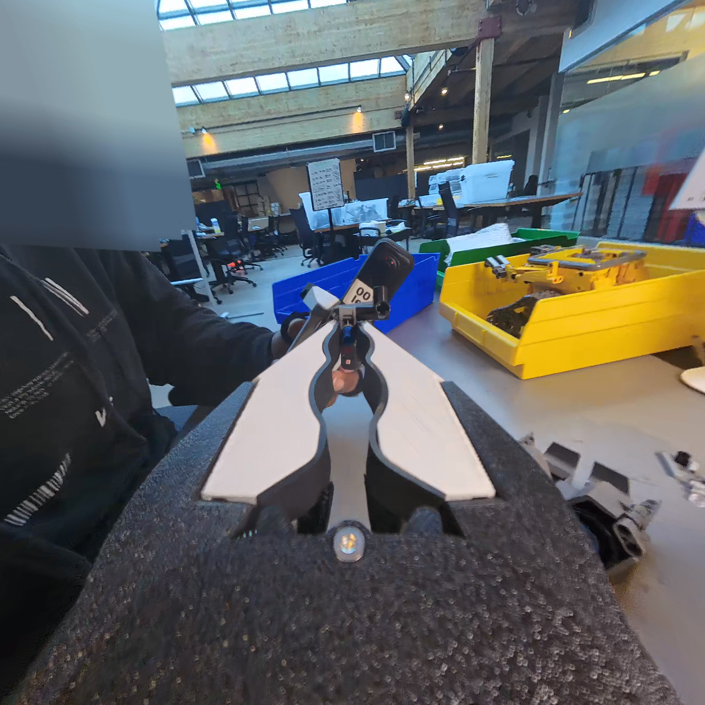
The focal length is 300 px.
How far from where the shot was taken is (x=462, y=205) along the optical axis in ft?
11.279

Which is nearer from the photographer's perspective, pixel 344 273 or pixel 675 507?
pixel 675 507

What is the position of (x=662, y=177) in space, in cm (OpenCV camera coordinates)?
(382.5, -215.6, 365.3)

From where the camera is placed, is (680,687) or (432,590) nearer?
(432,590)

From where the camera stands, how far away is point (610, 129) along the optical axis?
408.6cm

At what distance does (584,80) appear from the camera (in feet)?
14.282

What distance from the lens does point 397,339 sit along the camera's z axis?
1.665 ft

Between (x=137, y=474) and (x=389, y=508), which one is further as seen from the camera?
(x=137, y=474)

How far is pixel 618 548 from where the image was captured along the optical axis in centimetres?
15.2

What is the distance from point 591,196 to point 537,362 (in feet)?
19.862

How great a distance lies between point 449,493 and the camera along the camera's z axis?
0.208 feet

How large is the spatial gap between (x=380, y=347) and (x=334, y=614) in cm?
8.1

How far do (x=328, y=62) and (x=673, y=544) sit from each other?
5.674 m

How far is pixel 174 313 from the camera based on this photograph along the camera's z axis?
37.3cm

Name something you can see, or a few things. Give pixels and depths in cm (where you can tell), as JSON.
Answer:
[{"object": "blue pin", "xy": [346, 333], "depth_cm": 14.0}, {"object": "yellow bin", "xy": [595, 335], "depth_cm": 33.3}, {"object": "green bin", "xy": [534, 236]}, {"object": "blue bin", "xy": [297, 303]}, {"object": "yellow toy-brick model", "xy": [564, 267], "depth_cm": 35.4}]

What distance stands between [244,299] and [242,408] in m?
4.002

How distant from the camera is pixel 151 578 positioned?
50mm

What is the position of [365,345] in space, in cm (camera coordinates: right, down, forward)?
(0.6, -0.3, 12.3)
